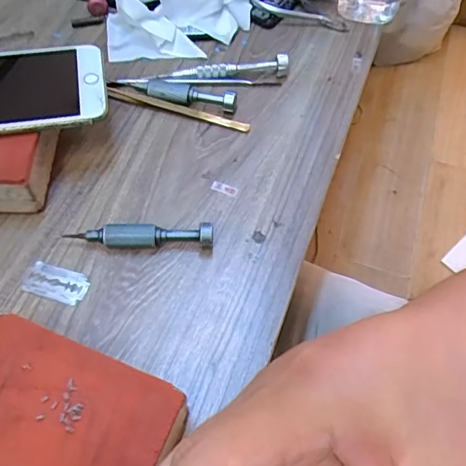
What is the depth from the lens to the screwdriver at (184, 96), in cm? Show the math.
Opposite edges: (130, 86), (236, 103)
Physical size parallel to the image plane: about 8.9 cm
Apparent size = sqrt((236 - 130)^2 + (103 - 86)^2) = 107 px
Focal length: about 470 px
Distance = focal length * physical size / apparent size = 470 * 8.9 / 107 = 39.1 cm
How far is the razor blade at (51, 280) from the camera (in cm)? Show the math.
Opposite edges: (26, 274), (86, 293)
Physical size parallel to the image plane: about 4.1 cm
Apparent size = sqrt((86 - 26)^2 + (293 - 274)^2) = 63 px
Distance = focal length * physical size / apparent size = 470 * 4.1 / 63 = 30.6 cm
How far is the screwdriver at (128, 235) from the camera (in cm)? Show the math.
Opposite edges: (62, 235), (213, 235)
Physical size parallel to the image plane: about 10.2 cm
Apparent size = 213 - 62 = 151 px
Distance = focal length * physical size / apparent size = 470 * 10.2 / 151 = 31.7 cm
